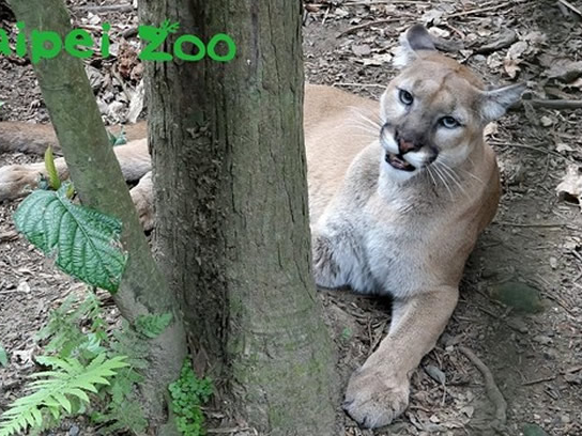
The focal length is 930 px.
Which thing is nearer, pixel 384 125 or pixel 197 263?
pixel 197 263

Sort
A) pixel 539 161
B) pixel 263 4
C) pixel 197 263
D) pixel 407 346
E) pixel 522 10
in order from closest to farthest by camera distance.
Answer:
pixel 263 4, pixel 197 263, pixel 407 346, pixel 539 161, pixel 522 10

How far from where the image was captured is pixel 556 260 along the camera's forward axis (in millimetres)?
3832

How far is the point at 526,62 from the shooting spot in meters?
4.88

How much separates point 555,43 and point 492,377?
199 cm

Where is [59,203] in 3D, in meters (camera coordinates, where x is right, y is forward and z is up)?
(-0.57, 2.30, 0.04)

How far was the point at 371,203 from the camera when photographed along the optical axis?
3.69 meters

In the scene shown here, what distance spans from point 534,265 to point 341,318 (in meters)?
0.82

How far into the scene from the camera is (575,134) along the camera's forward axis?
4.53 metres

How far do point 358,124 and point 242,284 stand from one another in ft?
4.98

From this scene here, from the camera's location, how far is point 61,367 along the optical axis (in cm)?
263

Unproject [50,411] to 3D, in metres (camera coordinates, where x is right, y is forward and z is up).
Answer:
(-0.68, 2.64, -0.55)

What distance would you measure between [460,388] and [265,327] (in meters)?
0.88

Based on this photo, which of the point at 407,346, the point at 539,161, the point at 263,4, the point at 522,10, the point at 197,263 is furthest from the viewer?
the point at 522,10

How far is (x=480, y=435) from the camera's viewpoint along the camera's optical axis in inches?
121

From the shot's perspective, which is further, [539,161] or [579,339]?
[539,161]

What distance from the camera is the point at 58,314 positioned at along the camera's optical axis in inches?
110

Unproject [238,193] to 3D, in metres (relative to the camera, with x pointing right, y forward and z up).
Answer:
(-0.14, 2.52, 0.07)

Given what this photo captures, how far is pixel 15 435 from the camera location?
2.85 m

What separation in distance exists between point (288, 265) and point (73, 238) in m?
0.66

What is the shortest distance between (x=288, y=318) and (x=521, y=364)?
3.49 feet

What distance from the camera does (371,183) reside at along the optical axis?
147 inches

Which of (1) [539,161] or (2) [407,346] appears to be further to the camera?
(1) [539,161]
